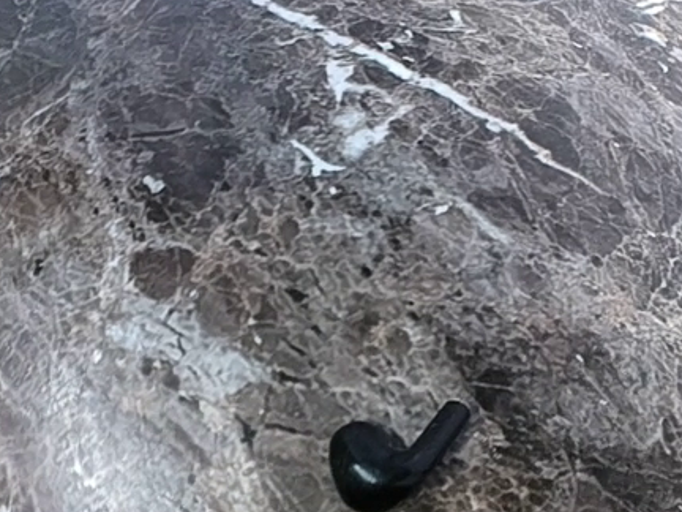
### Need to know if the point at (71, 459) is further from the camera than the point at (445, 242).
no

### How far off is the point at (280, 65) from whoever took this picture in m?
0.169 m

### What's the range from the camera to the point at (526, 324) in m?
0.120 m

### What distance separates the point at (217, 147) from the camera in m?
0.151 m

